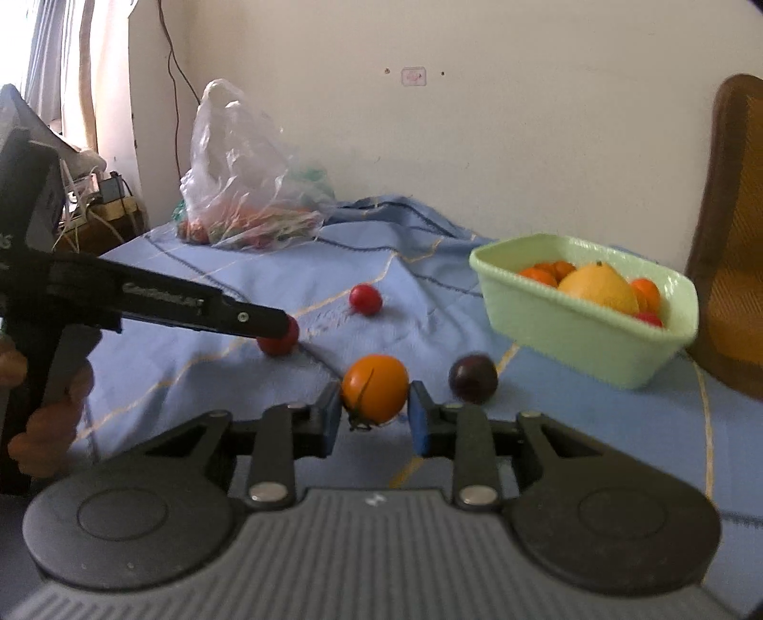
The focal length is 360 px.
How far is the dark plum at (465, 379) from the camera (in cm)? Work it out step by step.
Physical size ≈ 2.7 cm
Endpoints: (448, 379), (498, 379)
Size in the image = 498 - 448 = 50 px
Depth = focal length × physical size / size in the image = 360 × 2.7 / 50 = 19.4 cm
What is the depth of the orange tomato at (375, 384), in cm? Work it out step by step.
Physical size ≈ 2.9 cm
Endpoints: (375, 354), (375, 426)
Size in the image = 426 - 354 = 72 px
Depth = focal length × physical size / size in the image = 360 × 2.9 / 72 = 14.5 cm
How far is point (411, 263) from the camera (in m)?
0.371
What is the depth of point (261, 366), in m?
0.223
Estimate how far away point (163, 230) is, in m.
0.505
